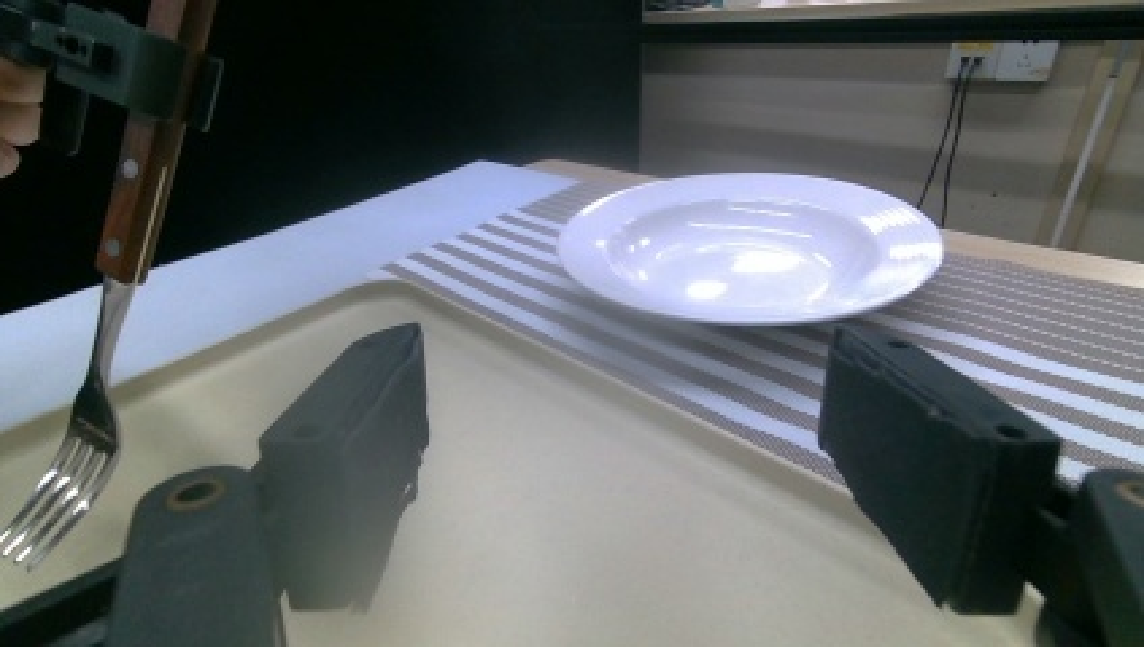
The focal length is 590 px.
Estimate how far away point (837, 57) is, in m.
1.340
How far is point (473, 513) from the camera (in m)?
0.219
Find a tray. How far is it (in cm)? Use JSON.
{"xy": [608, 529], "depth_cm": 20.6}
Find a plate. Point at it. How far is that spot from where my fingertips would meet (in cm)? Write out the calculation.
Where the fingertips would meet: at (617, 356), depth ≈ 11.2 cm
Plate: at (732, 249), depth ≈ 38.1 cm
Forward = object depth - fingertip depth = 38.1 - 11.2 = 26.9 cm
Right of the fingertips ≈ 9.6 cm
Down from the fingertips ≈ -5.4 cm
Distance = √(forward² + right² + down²) = √(26.9² + 9.6² + (-5.4)²) = 29.1 cm
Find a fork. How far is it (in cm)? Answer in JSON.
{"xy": [74, 481], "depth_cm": 22.7}
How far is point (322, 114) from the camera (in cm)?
97.2
